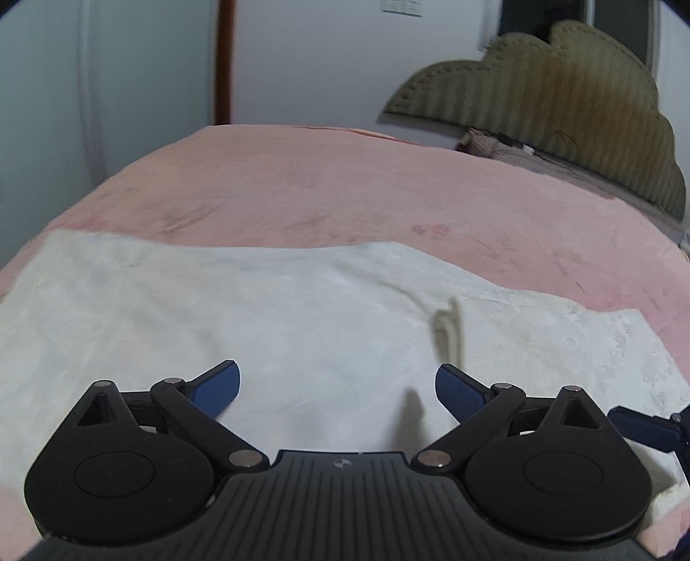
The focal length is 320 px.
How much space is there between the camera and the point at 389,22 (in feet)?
3.267

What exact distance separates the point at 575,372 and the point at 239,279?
0.250 meters

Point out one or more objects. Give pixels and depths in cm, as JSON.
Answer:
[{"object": "olive padded headboard", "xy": [561, 95], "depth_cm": 100.1}, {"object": "pink bedspread", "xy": [345, 194], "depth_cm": 37.3}, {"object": "white pants", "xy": [276, 319], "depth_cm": 20.4}]

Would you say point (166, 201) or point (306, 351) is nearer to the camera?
point (306, 351)

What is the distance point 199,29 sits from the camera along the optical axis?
0.870m

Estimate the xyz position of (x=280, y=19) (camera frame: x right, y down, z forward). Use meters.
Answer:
(-0.266, -1.163, 1.010)

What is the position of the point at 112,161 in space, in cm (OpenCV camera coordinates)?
(-64.3, -35.7, 67.9)

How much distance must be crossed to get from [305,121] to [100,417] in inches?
58.61

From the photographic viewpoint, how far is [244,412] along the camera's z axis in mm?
153

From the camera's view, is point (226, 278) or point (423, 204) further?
point (423, 204)

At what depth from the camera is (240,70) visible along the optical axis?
1168 millimetres

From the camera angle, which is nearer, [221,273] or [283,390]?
[283,390]

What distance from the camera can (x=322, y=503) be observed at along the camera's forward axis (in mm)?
47

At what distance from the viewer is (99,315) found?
0.591ft

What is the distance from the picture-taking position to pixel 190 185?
34.3 centimetres

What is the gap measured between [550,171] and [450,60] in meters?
0.629

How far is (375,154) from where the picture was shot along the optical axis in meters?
0.519

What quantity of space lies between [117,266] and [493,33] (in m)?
1.569
